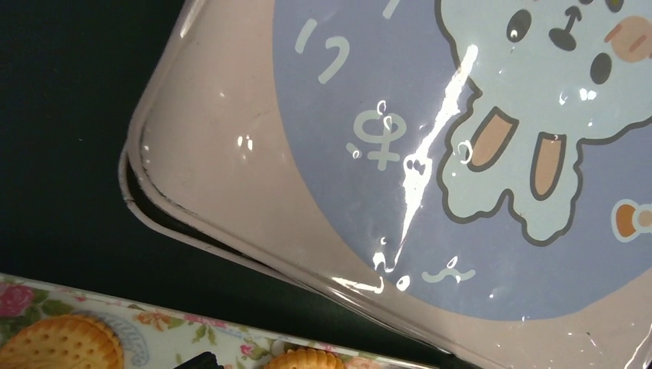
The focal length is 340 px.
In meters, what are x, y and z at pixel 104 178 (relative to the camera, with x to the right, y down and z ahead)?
(-0.100, -0.004, 0.148)

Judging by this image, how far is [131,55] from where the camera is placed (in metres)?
0.144

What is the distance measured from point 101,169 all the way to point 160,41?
0.062m

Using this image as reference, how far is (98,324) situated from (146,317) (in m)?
0.020

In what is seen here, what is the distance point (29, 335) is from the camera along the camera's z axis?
13.9cm

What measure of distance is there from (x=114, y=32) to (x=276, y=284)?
5.22 inches

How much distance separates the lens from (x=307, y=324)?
165mm

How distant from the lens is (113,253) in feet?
0.499

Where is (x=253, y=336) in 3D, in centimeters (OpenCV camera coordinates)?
(-3.6, 7.2, 16.0)

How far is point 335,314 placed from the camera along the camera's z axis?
6.53 inches

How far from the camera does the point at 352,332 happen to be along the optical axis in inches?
6.60

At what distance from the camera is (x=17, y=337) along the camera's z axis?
139 millimetres

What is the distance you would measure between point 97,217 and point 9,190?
0.123ft

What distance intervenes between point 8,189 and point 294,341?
14.3 centimetres

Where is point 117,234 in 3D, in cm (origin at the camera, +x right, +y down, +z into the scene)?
(-9.6, 2.2, 15.1)

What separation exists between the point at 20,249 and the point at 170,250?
0.065m

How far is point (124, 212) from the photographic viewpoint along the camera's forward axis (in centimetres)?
15.0

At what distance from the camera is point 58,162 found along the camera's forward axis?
0.145 meters
